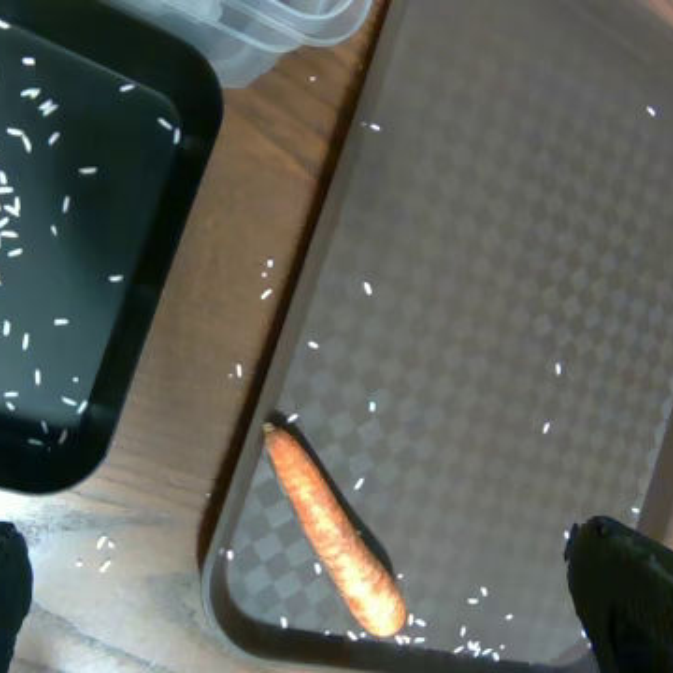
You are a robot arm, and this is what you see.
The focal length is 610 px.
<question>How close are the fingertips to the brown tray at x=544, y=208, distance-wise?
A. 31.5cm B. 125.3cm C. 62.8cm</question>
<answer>A</answer>
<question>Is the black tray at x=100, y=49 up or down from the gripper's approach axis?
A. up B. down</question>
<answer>A</answer>
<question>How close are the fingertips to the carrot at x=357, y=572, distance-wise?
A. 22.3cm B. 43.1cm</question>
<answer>A</answer>
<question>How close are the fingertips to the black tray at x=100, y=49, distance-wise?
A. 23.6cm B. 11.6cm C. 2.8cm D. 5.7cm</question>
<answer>A</answer>
